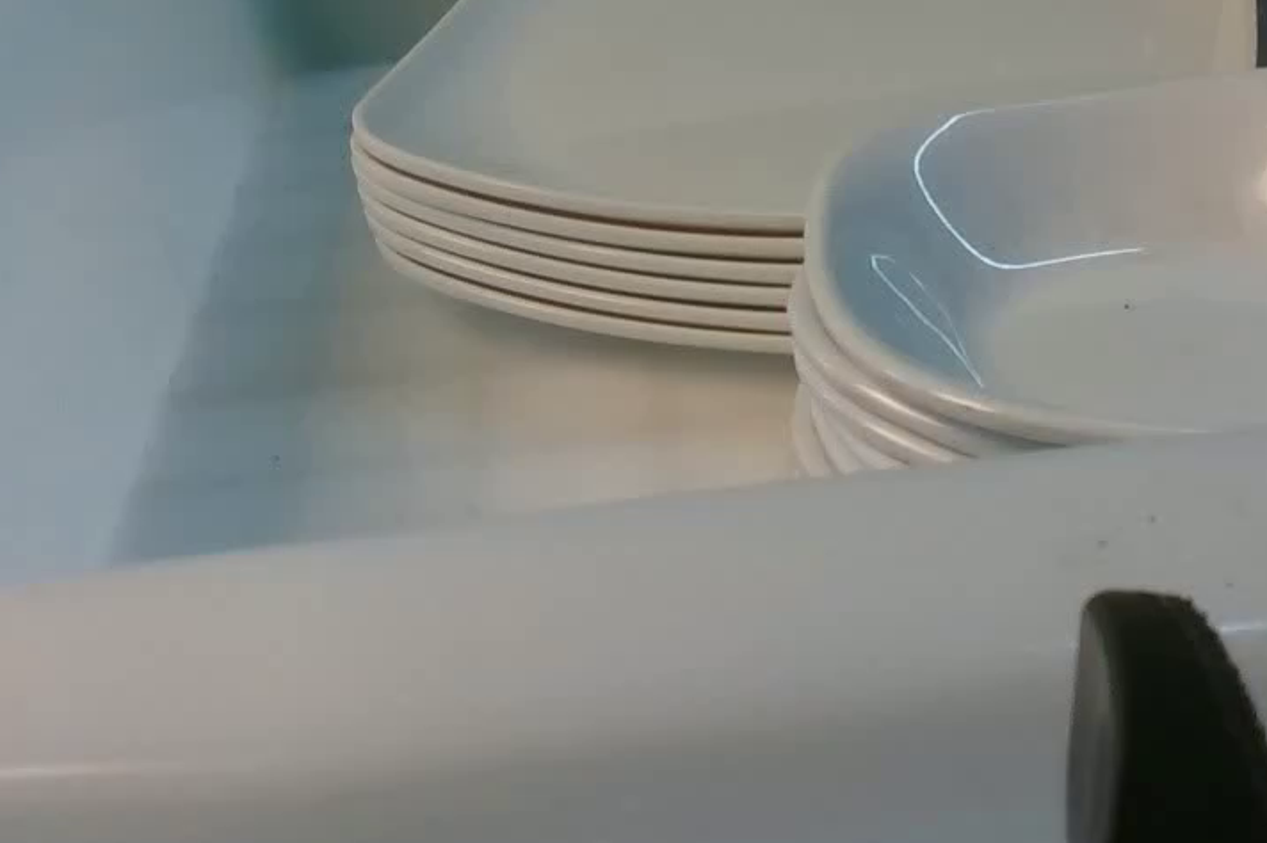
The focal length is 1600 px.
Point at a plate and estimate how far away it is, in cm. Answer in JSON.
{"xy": [718, 15], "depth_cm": 48.7}
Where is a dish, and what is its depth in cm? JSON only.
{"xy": [1216, 251], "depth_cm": 28.7}
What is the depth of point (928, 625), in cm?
14.2
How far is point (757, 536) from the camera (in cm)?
15.1
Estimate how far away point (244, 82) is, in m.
0.539
